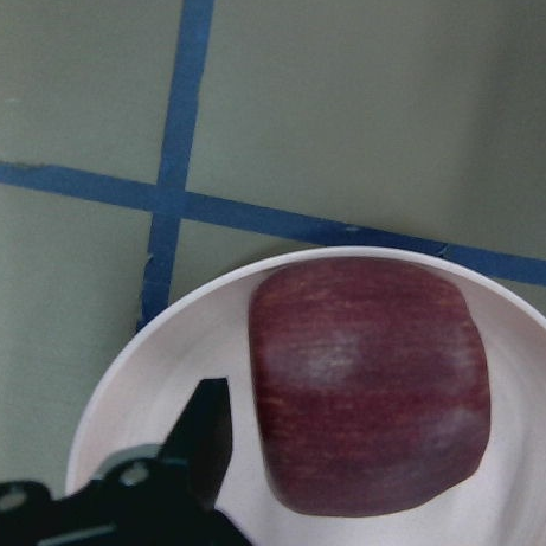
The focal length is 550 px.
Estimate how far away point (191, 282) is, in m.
0.203
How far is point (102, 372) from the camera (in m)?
0.208
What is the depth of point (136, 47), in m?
0.183
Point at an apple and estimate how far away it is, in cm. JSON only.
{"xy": [371, 368], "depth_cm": 13.4}
